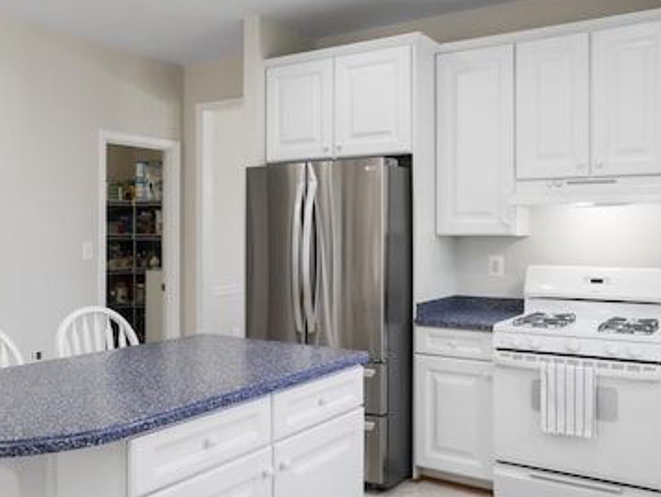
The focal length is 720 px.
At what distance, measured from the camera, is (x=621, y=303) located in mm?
3851

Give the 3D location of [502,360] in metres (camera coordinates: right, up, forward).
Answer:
(0.82, -0.54, 3.60)

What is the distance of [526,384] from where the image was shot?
3574 mm

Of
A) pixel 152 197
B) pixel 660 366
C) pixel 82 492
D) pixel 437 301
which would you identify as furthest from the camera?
pixel 152 197

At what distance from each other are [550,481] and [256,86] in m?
2.64

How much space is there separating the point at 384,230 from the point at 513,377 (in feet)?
3.09

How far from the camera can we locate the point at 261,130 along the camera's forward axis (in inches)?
170

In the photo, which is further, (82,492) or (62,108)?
(62,108)

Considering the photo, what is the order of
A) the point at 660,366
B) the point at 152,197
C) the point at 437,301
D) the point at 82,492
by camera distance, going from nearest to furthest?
1. the point at 82,492
2. the point at 660,366
3. the point at 437,301
4. the point at 152,197

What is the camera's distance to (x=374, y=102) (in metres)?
3.96

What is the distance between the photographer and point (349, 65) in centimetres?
402

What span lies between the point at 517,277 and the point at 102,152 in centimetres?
278

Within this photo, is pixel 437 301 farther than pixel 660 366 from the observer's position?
Yes

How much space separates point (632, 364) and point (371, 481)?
4.50ft

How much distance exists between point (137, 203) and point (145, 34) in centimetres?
167

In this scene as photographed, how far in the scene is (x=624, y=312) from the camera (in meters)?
3.83

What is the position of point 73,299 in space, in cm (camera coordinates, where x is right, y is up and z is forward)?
(-169, -33, 459)

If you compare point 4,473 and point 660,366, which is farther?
point 660,366

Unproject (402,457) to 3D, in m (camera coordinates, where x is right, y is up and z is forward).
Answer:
(0.37, -1.11, 3.93)

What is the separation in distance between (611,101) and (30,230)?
3.33m

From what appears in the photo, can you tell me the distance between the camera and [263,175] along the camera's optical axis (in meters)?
4.14

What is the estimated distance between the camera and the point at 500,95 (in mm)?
3940

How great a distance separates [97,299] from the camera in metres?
4.73
